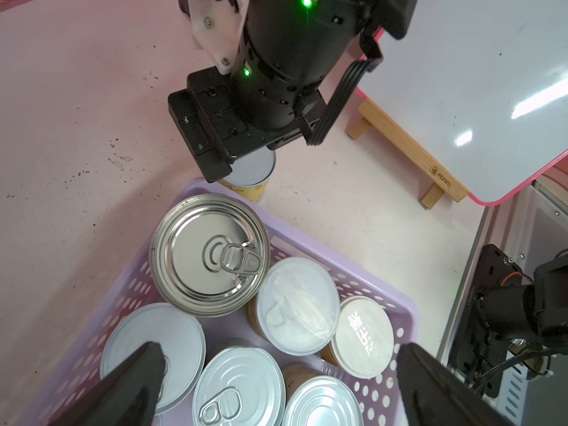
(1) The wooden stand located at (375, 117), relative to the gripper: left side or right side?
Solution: Right
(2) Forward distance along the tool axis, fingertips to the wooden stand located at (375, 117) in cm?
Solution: Approximately 31.3 cm
